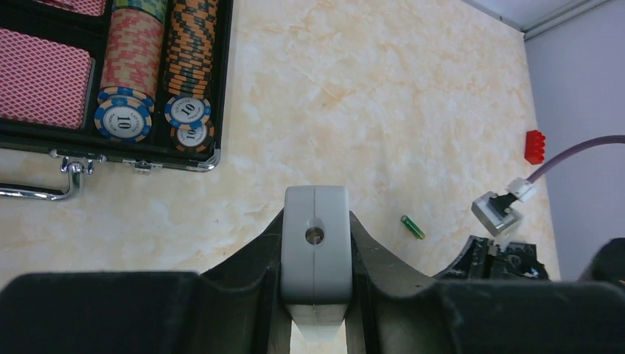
(1) Pixel x=501, y=149: less than 100 cm from camera?
1: Yes 2: No
Solution: 1
(2) Pixel x=10, y=213: less than 9 cm from camera?
1: No 2: Yes
Solution: 1
(3) Pixel x=557, y=85: less than 40 cm from camera?
1: No 2: Yes
Solution: 1
(4) Pixel x=218, y=47: less than 60 cm from camera?
1: No 2: Yes
Solution: 2
(5) Pixel x=140, y=113: less than 11 cm from camera?
1: No 2: Yes
Solution: 1
